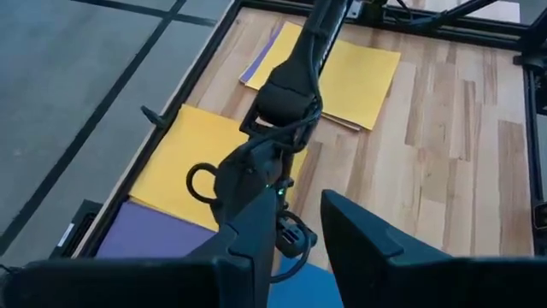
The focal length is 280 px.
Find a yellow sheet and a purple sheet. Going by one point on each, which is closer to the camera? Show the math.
Yellow sheet: pixel (203, 136), depth ~ 60.3 cm
Purple sheet: pixel (149, 234), depth ~ 50.8 cm
Depths: 50.8 < 60.3
Closer: purple sheet
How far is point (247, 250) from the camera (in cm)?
6.1
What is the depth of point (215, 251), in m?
0.06
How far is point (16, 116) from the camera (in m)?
1.73
